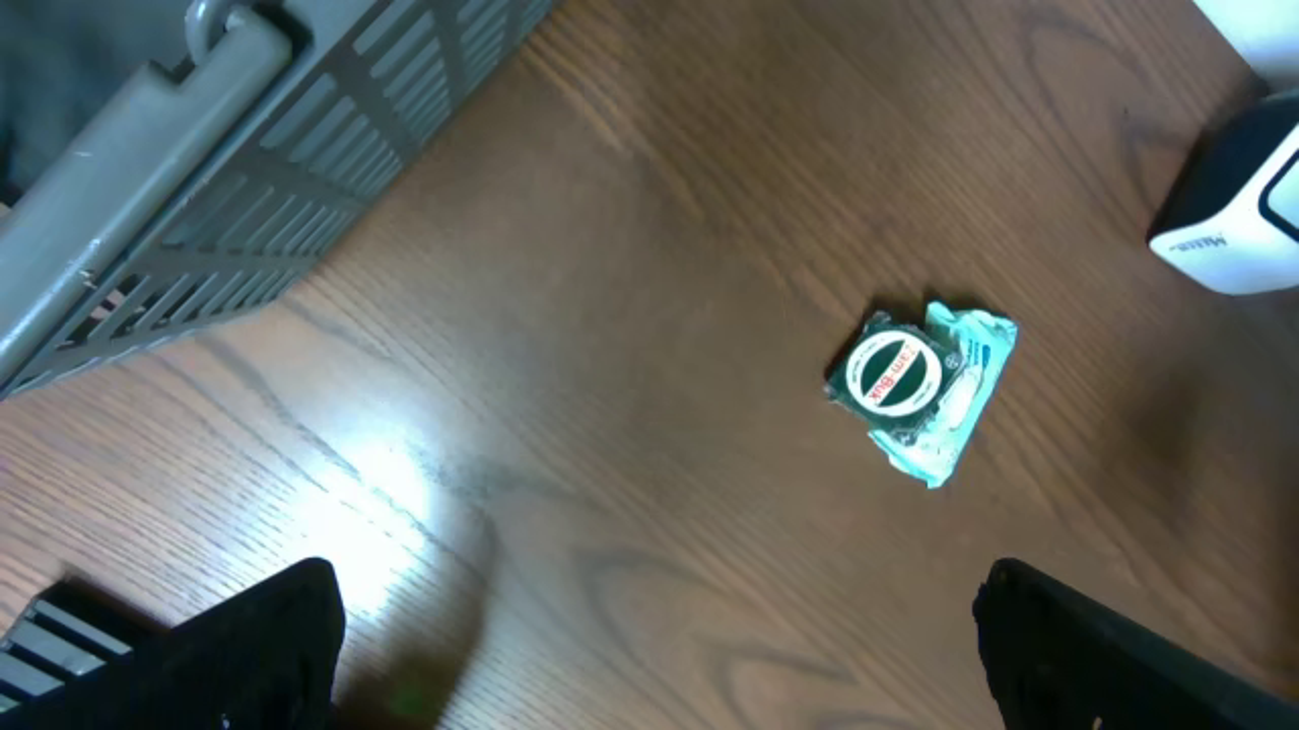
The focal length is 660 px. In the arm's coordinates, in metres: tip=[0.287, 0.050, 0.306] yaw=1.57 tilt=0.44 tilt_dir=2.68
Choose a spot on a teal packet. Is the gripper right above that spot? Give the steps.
Teal packet: pixel (944, 366)
Going straight down, the gripper lands at: (545, 387)
Gap right in the image ≈ 0.247 m
Gap up in the image ≈ 0.015 m
Image right, in the arm's axes = (cos(yaw), sin(yaw)) = (cos(1.57), sin(1.57)) = (0.001, 1.000)
Image up, in the arm's axes = (-sin(yaw), cos(yaw)) = (-1.000, 0.001)
Move = gap right * image right + gap up * image up = 0.247 * (0.001, 1.000) + 0.015 * (-1.000, 0.001) = (-0.015, 0.247) m
Target = tip + move = (0.287, 0.050) + (-0.015, 0.247) = (0.272, 0.297) m
Distance to move = sqrt((-0.015)^2 + 0.247^2) = 0.247 m
Lined up (within 0.02 m)? 0.247 >= 0.02, so no
